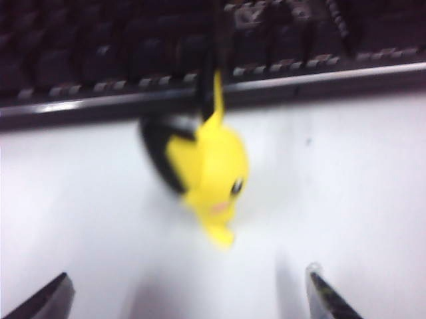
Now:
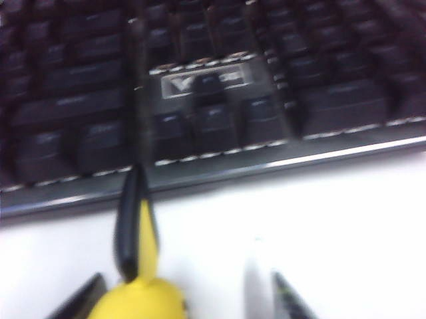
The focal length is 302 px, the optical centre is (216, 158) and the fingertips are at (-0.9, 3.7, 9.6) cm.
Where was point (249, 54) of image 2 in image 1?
out of view
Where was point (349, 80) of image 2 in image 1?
[398, 10]
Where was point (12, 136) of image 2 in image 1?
[123, 41]
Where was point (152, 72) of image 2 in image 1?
[226, 5]
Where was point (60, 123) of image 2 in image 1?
[160, 33]
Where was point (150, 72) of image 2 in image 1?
[225, 6]
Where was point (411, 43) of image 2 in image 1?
out of view
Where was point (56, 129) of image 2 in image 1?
[158, 37]
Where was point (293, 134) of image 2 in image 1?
[347, 54]
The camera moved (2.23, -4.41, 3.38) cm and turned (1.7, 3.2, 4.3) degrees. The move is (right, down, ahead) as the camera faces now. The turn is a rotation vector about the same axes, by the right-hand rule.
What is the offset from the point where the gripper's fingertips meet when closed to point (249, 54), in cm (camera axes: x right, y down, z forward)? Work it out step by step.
Match in image 1: out of view, so can't triangulate
Depth ~ 15.2 cm
Right of the camera = (x - centre x) * depth / focal length = (249 - 216) * 15.2 / 302 = 1.7 cm
Down from the camera = (y - centre y) * depth / focal length = (54 - 158) * 15.2 / 302 = -5.2 cm
Offset = (right, down, depth) - fingertips = (1.7, -5.2, 15.2) - (-0.9, 3.7, 9.6) = (2.6, -8.9, 5.6) cm
Between the fingers? no
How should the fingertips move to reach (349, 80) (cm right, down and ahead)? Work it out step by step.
Match in image 1: (398, 10)
Lens distortion: small
With the camera's turn undone = (398, 10) rotated by (-1.7, -3.2, -4.3) degrees = (363, 13)
Parallax in y = 13 - 80 = -67 px
Pixels from centre = 13 - 158 = -145 px
Depth = (focal length * move down - pixels from centre * move ahead) / parallax = (302 * (-4.41) - (-145) * 3.38) / (-67) = (-1331.82 - (-490.1)) / (-67) = -841.72 / (-67) = 12.6 cm
Right of the camera = (x - centre x) * depth / focal length = (349 - 216) * 12.6 / 302 = 5.5 cm
Down from the camera = (y - centre y) * depth / focal length = (80 - 158) * 12.6 / 302 = -3.3 cm
Offset = (right, down, depth) - fingertips = (5.5, -3.3, 12.6) - (-0.9, 3.7, 9.6) = (6.4, -7.0, 3.0) cm
Between the fingers? no
